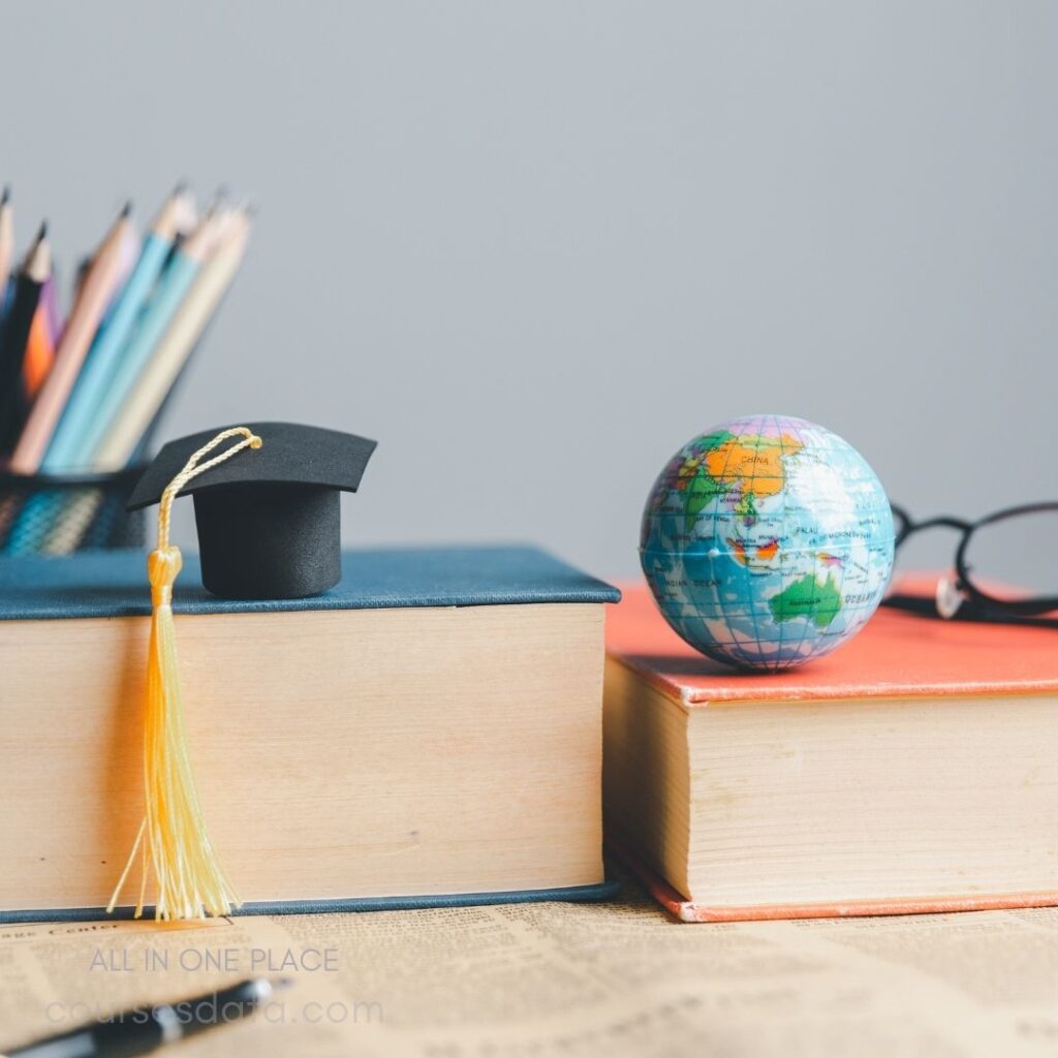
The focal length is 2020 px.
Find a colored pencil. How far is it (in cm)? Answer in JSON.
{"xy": [116, 343], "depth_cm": 64.8}
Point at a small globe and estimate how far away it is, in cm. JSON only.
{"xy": [766, 541], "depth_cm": 49.2}
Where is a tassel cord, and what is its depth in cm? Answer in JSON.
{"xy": [166, 740], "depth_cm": 48.4}
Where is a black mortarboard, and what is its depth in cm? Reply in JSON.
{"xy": [266, 509], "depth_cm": 49.7}
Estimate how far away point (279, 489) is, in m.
0.50
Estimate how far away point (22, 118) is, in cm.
83.7
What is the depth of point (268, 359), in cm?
87.1
